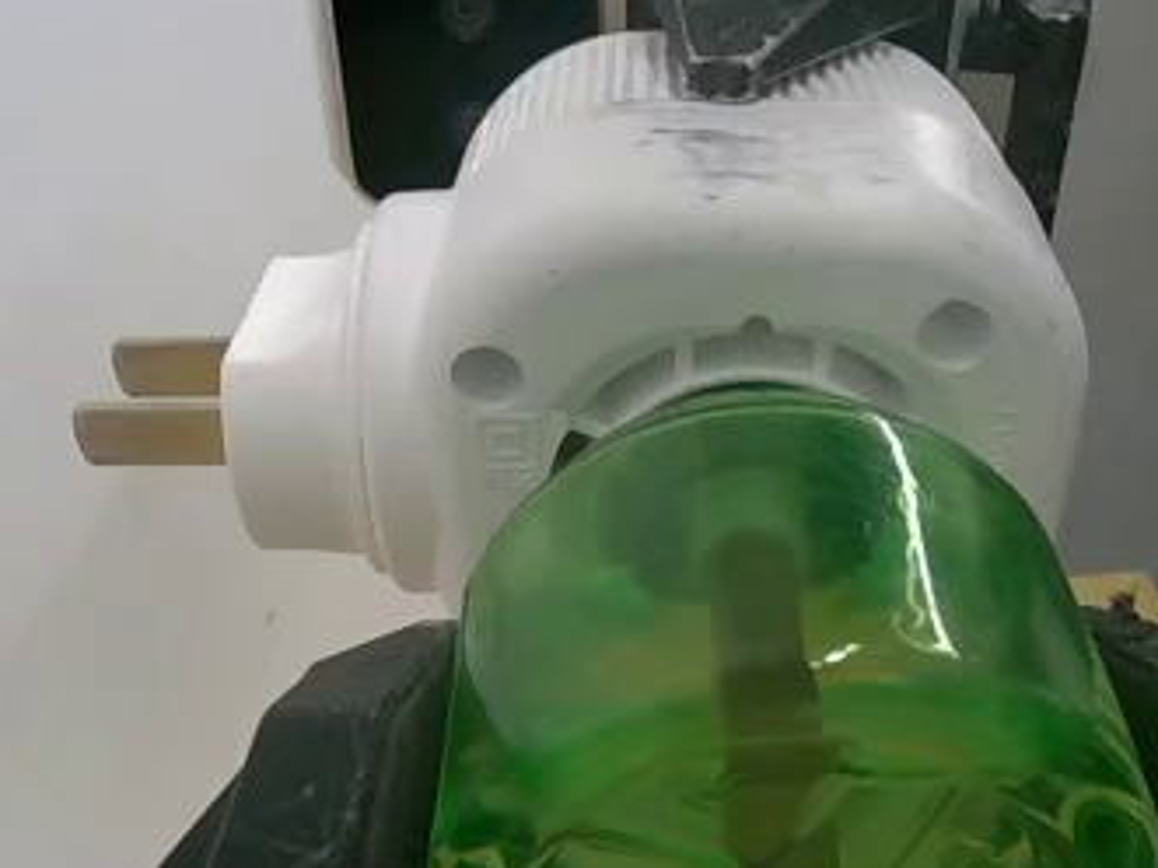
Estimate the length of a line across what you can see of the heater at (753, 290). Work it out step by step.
True size ≈ 6.7 cm
Edges: (218, 366), (1050, 249)
Size in pixels = √((1050 − 218)² + (366 − 249)²) = 840 px
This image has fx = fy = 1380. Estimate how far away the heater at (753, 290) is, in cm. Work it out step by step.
Distance from the camera = focal length × true size / size in pixels = 1380 × 6.7 / 840 = 11.0 cm
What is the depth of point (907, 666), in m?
0.072
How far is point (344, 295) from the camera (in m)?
0.117
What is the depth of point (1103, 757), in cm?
7.3
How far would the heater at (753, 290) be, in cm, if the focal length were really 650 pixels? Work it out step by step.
Distance from the camera = focal length × true size / size in pixels = 650 × 6.7 / 840 = 5.2 cm
